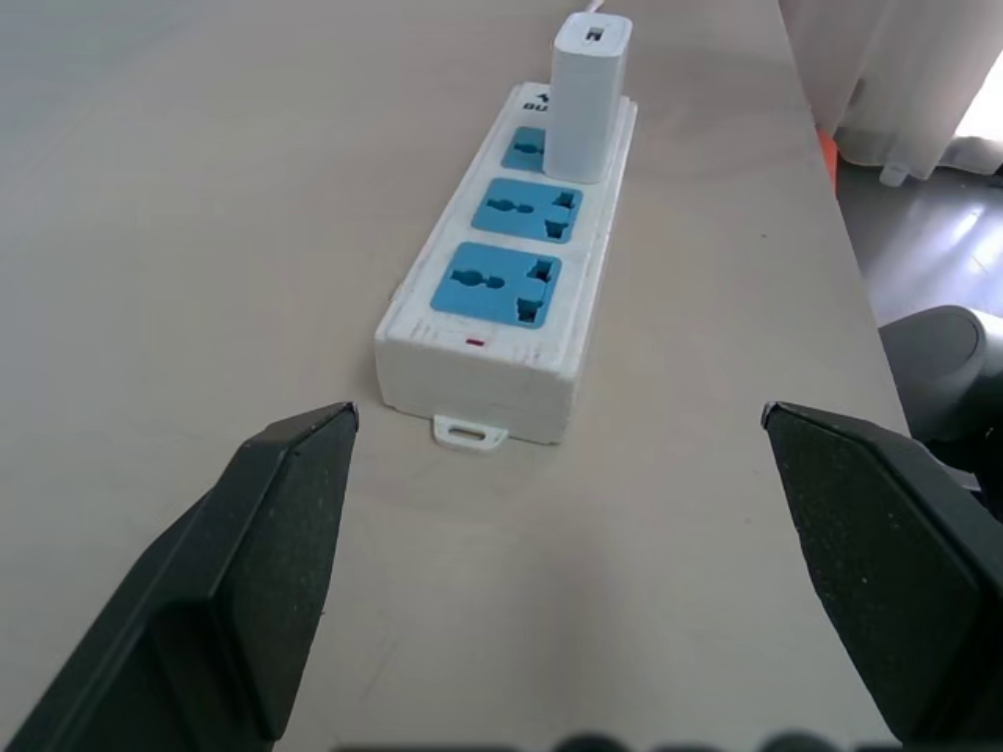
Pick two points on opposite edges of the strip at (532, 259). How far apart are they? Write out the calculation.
Real size ≈ 5.6 cm
Endpoints: (429, 236), (601, 275)
Apparent size = √((601 − 429)² + (275 − 236)²) = 176 px
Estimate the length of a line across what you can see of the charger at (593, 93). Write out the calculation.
Real size ≈ 2.3 cm
Endpoints: (551, 87), (619, 98)
Apparent size = √((619 − 551)² + (98 − 87)²) = 69 px
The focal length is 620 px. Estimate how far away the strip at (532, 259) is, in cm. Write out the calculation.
Depth = focal length × real size ÷ apparent size = 620 × 5.6 ÷ 176 = 19.7 cm
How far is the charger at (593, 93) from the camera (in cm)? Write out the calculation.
Depth = focal length × real size ÷ apparent size = 620 × 2.3 ÷ 69 = 20.7 cm
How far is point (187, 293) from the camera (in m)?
0.216
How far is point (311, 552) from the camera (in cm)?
8.0
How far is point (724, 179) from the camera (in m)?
0.288
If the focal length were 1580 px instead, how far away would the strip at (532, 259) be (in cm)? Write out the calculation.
Depth = focal length × real size ÷ apparent size = 1580 × 5.6 ÷ 176 = 50.3 cm
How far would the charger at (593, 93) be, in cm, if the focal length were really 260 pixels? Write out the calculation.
Depth = focal length × real size ÷ apparent size = 260 × 2.3 ÷ 69 = 8.7 cm
